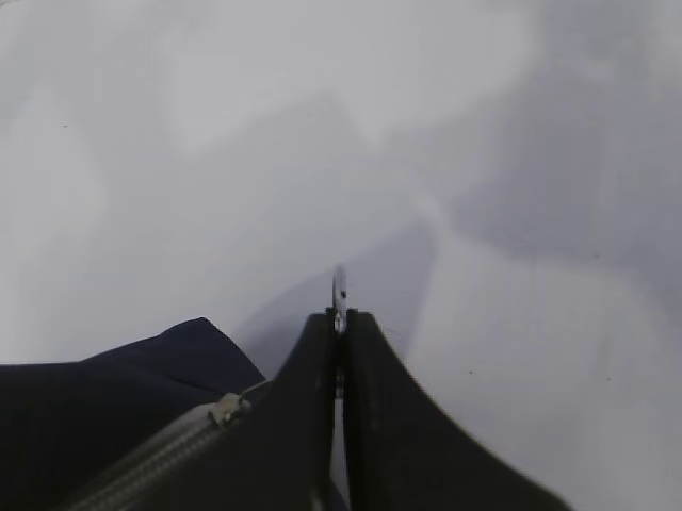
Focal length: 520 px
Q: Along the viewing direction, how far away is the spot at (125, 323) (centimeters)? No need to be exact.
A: The spot at (125, 323) has a depth from the camera of 34 centimeters.
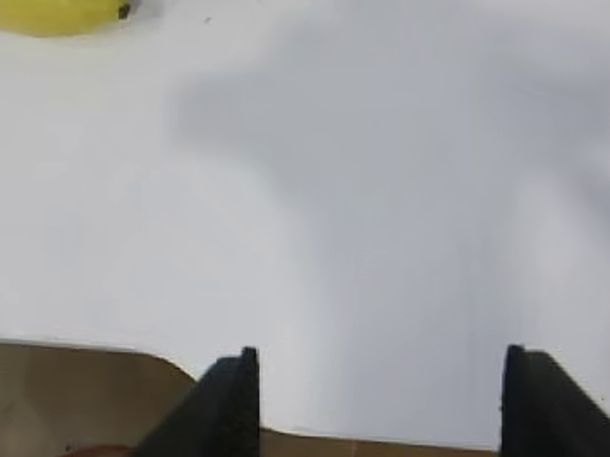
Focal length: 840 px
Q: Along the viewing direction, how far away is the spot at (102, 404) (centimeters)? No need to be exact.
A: The spot at (102, 404) has a depth from the camera of 108 centimeters.
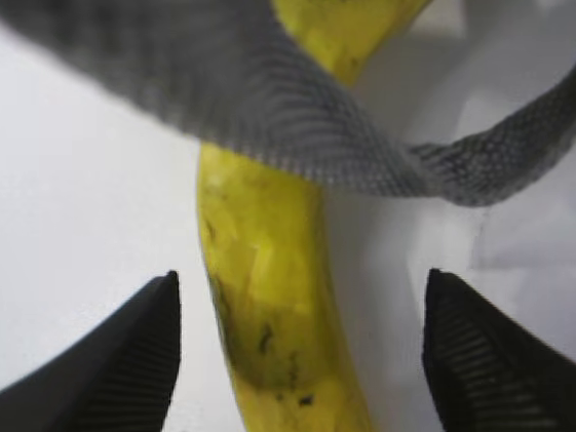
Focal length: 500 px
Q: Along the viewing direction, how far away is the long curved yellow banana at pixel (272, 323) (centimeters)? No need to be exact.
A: The long curved yellow banana at pixel (272, 323) has a depth from the camera of 12 centimeters.
